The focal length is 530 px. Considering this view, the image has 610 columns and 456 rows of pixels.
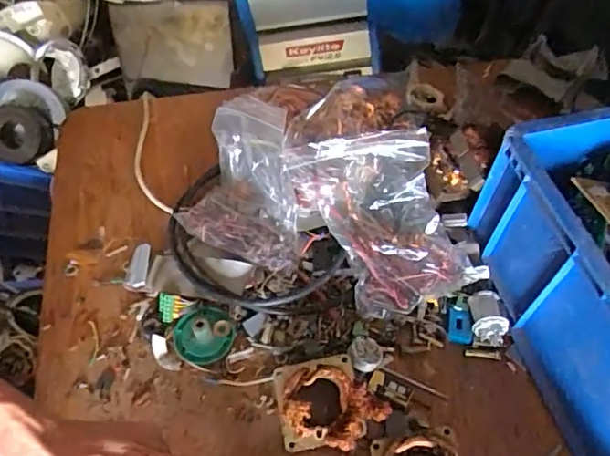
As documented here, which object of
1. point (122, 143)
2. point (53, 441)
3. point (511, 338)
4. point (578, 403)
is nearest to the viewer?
point (53, 441)

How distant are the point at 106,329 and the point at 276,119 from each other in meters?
0.313

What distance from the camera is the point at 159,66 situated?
3.935 ft

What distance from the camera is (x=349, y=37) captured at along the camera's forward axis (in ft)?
3.413

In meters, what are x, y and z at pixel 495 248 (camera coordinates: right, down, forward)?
(0.224, 0.024, 0.629)

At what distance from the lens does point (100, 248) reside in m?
0.684

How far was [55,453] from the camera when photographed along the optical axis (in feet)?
1.147

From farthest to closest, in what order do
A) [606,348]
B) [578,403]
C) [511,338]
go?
[511,338] → [578,403] → [606,348]

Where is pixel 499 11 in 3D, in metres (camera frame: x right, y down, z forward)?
(0.367, -0.408, 1.006)

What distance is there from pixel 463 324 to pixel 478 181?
16.4 cm

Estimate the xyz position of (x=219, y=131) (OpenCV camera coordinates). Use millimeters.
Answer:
(-110, -124, 690)

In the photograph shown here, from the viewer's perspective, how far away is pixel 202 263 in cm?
63.8

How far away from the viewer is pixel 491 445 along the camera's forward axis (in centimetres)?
55.9

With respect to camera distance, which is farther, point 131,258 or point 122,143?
point 122,143

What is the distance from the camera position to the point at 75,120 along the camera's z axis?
0.849 meters

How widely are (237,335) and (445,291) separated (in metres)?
0.245

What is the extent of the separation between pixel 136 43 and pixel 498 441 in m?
1.052

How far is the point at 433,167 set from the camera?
66.4cm

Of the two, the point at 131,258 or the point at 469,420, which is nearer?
the point at 469,420

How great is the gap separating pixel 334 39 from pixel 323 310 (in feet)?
2.055

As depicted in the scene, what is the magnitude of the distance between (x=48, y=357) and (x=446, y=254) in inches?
18.36

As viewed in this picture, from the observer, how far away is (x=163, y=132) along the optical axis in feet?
2.782

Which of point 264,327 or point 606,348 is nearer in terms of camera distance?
point 606,348
